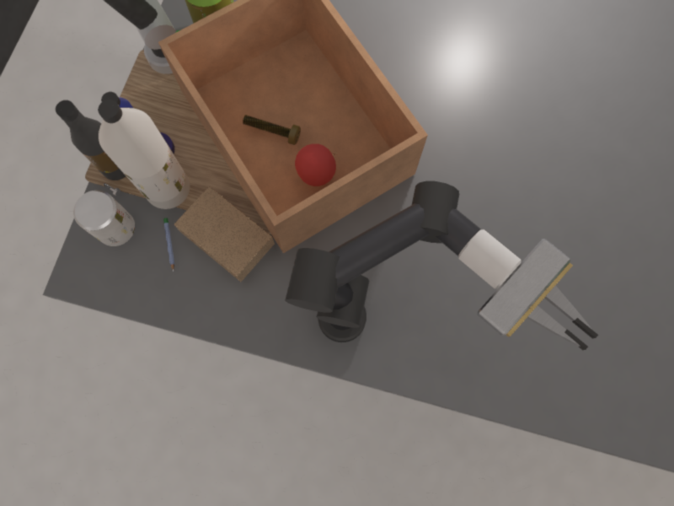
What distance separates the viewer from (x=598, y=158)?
46.60 inches

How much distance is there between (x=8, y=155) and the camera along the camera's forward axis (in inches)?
84.37

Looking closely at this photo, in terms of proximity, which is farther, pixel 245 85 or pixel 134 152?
pixel 245 85

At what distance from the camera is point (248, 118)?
1169 millimetres

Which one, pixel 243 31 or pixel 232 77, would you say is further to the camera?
pixel 232 77

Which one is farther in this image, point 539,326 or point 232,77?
point 232,77

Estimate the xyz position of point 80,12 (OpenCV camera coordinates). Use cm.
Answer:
(-98.3, -92.1, 229.7)

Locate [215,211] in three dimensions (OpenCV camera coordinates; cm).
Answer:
(-22.4, -7.7, 110.1)

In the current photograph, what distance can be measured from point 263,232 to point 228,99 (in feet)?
1.011

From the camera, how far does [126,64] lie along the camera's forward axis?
223.8cm

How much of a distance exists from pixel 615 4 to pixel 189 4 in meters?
0.883

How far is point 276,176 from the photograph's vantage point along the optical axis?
1.168 m

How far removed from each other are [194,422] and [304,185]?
1.072 metres

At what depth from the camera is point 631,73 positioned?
1.233 m

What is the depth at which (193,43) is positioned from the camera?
3.576 feet

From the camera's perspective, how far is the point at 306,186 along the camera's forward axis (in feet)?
3.813

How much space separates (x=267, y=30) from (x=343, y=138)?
0.259 m

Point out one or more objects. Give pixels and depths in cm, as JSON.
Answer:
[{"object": "box", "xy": [225, 234], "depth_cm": 109.0}, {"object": "bottle", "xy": [88, 139], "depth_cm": 101.7}]
